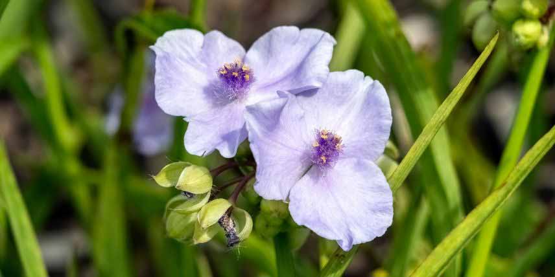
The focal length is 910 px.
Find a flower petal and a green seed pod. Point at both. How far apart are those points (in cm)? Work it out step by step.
Flower petal: pixel (277, 144), depth ≈ 17.7 cm
Green seed pod: pixel (187, 203), depth ≈ 18.0 cm
Gap across the image ≈ 2.1 cm
Depth gap = 18.0 - 17.7 = 0.3 cm
Total distance = √(gap across the image² + depth gap²) = √(2.1² + 0.3²) = 2.1 cm
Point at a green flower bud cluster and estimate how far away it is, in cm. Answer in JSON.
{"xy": [200, 207], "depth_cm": 17.7}
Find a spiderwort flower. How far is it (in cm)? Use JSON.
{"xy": [233, 78], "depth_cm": 19.0}
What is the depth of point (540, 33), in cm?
20.8
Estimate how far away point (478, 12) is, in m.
0.221
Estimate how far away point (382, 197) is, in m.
0.175
